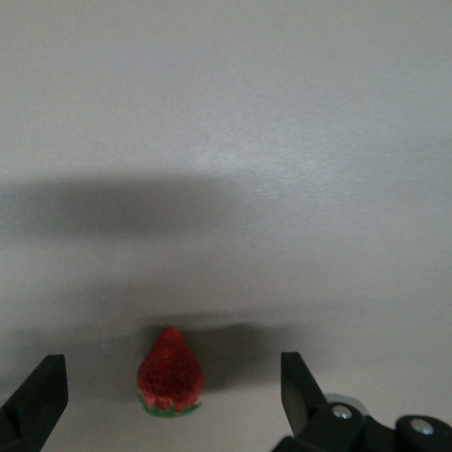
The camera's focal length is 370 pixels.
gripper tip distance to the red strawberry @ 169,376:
0.4in
